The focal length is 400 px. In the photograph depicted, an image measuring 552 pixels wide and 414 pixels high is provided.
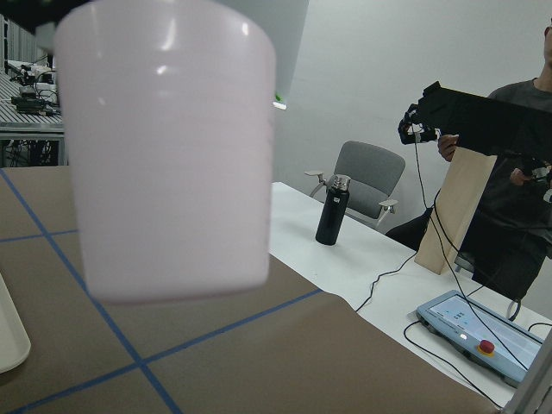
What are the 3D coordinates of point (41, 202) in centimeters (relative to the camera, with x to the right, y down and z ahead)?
(-54.4, -0.8, 92.2)

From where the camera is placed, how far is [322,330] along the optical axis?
701 millimetres

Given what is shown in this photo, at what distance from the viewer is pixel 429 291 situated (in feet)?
3.79

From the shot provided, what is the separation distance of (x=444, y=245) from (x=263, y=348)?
2.756 ft

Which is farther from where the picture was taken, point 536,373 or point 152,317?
point 152,317

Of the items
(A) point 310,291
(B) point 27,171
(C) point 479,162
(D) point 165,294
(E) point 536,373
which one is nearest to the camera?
(D) point 165,294

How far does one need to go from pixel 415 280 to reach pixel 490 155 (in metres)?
0.42

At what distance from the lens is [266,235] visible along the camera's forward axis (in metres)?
0.17

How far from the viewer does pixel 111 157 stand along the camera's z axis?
0.13m

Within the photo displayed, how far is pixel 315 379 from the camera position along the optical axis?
589mm

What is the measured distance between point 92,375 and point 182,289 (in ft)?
1.52

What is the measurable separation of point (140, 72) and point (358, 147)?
8.567ft

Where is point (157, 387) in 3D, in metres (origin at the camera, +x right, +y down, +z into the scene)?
(-0.155, 0.236, 0.516)

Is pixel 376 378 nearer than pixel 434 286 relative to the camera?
Yes

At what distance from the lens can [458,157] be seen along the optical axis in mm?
1204

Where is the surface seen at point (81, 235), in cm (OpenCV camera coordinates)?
(-7.2, 1.1, 14.6)

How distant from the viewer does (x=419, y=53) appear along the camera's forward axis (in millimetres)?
2543

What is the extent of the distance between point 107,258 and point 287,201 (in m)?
1.48

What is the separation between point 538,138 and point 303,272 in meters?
0.72

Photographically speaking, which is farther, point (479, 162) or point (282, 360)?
point (479, 162)

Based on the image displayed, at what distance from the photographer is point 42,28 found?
21.8 cm

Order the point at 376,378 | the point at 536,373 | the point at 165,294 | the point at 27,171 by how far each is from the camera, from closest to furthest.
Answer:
the point at 165,294 < the point at 536,373 < the point at 376,378 < the point at 27,171

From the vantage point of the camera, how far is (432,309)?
1003 mm
